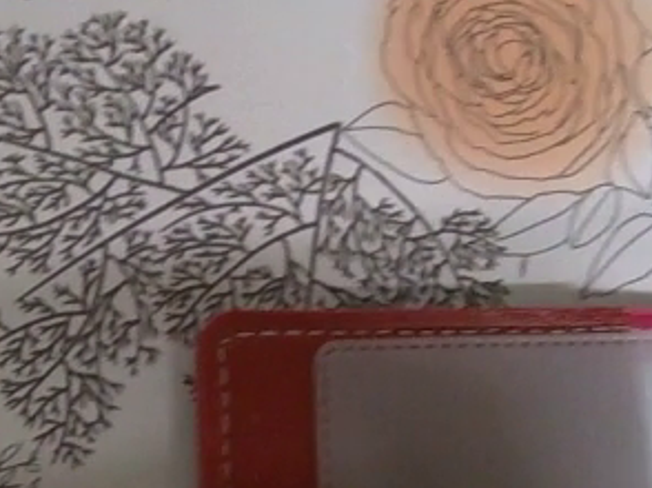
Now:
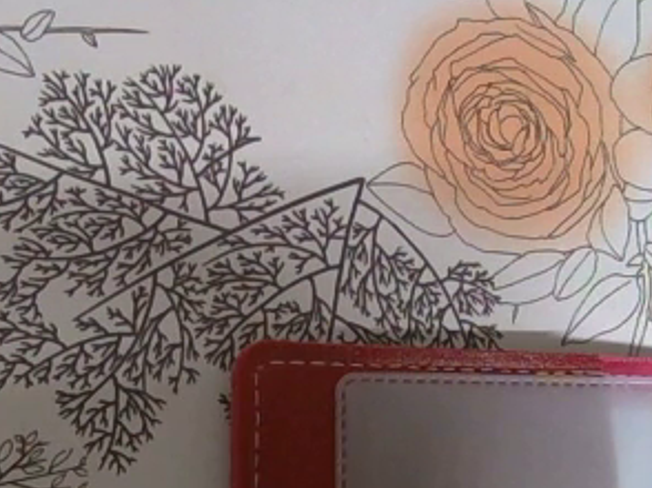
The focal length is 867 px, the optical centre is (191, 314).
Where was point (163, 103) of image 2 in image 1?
[107, 54]
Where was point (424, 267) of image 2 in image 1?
[414, 219]
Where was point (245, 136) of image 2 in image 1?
[201, 85]
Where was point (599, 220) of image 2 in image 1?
[621, 153]
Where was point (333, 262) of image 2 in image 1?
[308, 220]
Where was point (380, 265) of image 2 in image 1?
[362, 219]
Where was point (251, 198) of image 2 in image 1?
[211, 154]
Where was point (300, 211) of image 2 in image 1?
[268, 165]
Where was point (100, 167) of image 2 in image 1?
[40, 130]
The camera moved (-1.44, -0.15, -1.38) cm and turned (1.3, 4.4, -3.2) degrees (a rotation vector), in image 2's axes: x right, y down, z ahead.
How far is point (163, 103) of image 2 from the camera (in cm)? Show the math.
In image 1: (107, 54)
Lens distortion: small
With the camera's turn undone = (107, 54) rotated by (-1.3, -4.4, 3.2) degrees = (54, 67)
Shift in x = 54 − 163 = -109 px
Pixels from centre = 54 − 191 = -137 px
Depth = (focal length × move right − pixels from centre × move ahead) ÷ shift = (867 × (-1.44) − (-137) × (-1.38)) ÷ (-109) = (-1248.48 − 189.06) ÷ (-109) = -1437.54 ÷ (-109) = 13.2 cm
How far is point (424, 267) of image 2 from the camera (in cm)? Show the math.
In image 1: (414, 219)
Lens distortion: small
With the camera's turn undone = (414, 219) rotated by (-1.3, -4.4, 3.2) degrees = (348, 251)
Shift in x = 348 − 424 = -76 px
Pixels from centre = 348 − 191 = 157 px
Depth = (focal length × move right − pixels from centre × move ahead) ÷ shift = (867 × (-1.44) − 157 × (-1.38)) ÷ (-76) = (-1248.48 − (-216.66)) ÷ (-76) = -1031.82 ÷ (-76) = 13.6 cm
